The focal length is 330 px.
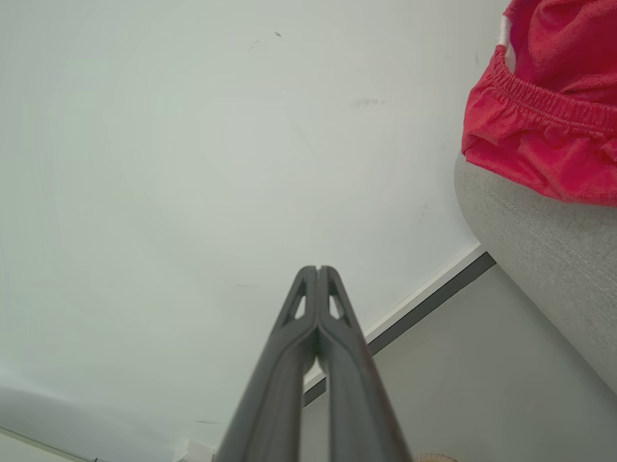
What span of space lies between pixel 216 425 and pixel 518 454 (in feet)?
2.57

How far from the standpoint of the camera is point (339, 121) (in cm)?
55.5

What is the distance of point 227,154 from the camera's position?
0.58 m

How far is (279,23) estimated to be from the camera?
49.4 centimetres

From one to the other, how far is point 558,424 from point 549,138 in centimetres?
44.0

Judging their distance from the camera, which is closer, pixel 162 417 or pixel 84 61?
pixel 84 61

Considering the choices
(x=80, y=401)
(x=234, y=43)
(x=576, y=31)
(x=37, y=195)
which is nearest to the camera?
(x=576, y=31)

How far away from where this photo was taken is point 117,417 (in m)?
0.90

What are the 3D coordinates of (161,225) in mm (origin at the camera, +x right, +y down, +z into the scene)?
(-282, -10, 637)

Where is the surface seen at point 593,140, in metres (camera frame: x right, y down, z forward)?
(0.176, -0.057, 0.195)

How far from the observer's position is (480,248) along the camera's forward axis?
0.65m

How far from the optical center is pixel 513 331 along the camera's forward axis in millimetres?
563

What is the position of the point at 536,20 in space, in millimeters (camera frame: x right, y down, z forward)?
(141, -131, 201)

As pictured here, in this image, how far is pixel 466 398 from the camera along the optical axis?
0.56 m

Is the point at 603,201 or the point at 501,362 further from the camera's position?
the point at 501,362

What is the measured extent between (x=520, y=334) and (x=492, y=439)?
0.18m

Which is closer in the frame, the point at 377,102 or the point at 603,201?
the point at 603,201

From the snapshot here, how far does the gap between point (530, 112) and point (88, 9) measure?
23.07 inches

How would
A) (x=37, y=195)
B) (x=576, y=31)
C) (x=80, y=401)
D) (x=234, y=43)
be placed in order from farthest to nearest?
(x=80, y=401) > (x=37, y=195) > (x=234, y=43) > (x=576, y=31)

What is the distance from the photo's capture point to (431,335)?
703 millimetres

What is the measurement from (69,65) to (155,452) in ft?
3.50

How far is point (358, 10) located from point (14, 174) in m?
0.64

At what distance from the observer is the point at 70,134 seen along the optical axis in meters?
0.56
